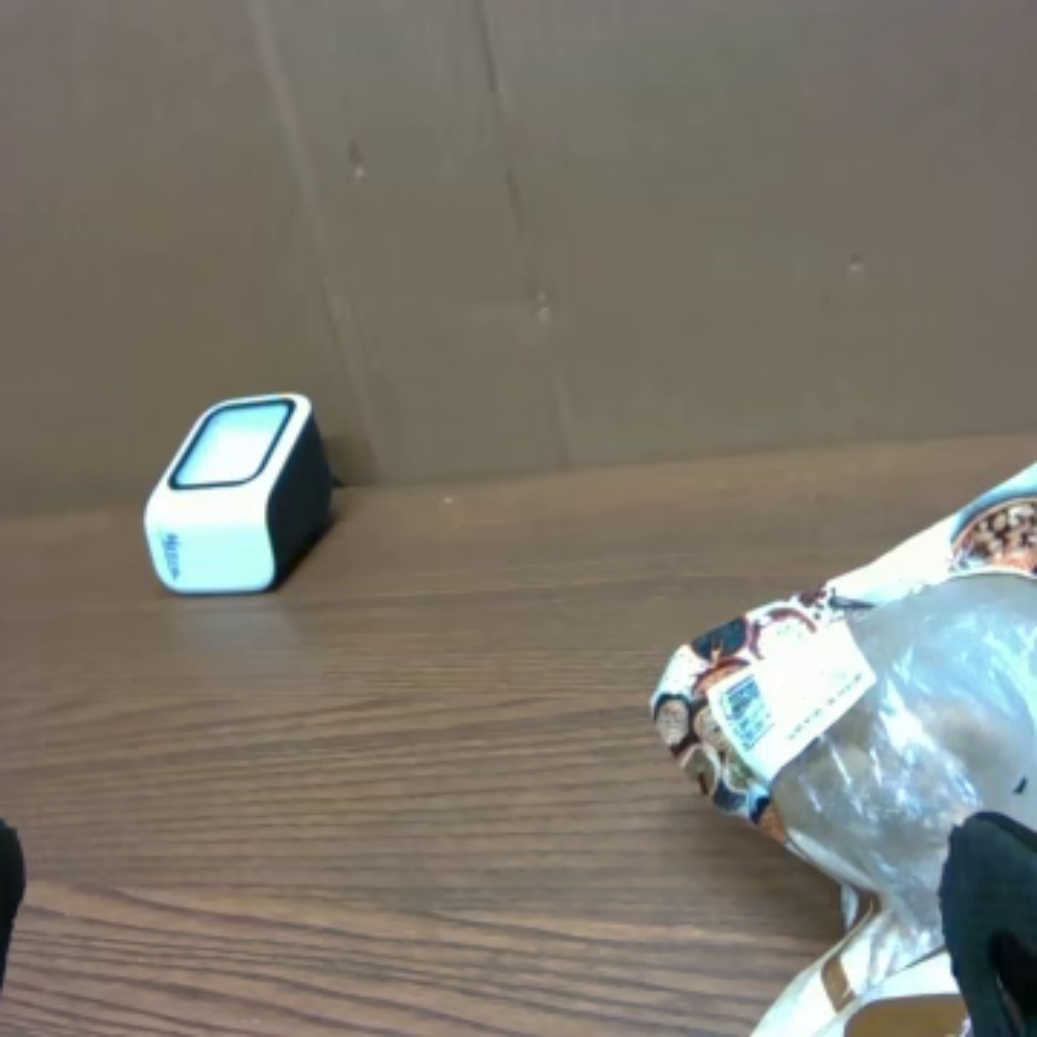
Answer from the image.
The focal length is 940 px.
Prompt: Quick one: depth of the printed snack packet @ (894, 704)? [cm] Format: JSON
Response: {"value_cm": 25.1}

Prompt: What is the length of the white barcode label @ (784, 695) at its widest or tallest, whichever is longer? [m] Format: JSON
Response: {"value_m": 0.047}

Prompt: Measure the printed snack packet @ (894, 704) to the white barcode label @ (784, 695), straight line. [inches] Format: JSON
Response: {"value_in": 1.3}

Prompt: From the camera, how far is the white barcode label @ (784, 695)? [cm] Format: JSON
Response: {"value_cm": 27.6}

